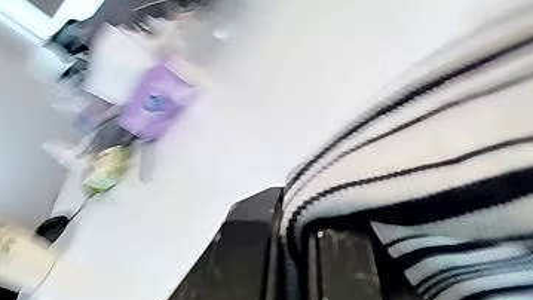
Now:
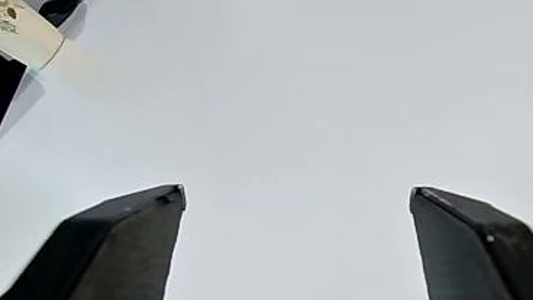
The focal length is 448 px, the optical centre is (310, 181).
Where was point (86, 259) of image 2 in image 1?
on the gripper
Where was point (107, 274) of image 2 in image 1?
on the gripper
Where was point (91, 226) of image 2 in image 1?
on the gripper
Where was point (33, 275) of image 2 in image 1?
on the gripper
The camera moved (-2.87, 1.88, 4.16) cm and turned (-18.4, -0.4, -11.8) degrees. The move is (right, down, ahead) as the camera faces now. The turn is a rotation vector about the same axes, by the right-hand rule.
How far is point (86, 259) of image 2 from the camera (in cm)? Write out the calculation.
Match in image 1: it moves with the camera, so can't triangulate
Estimated depth ≈ 6.3 cm
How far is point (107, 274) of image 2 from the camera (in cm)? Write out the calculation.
Match in image 1: it moves with the camera, so can't triangulate
Estimated depth ≈ 6.6 cm
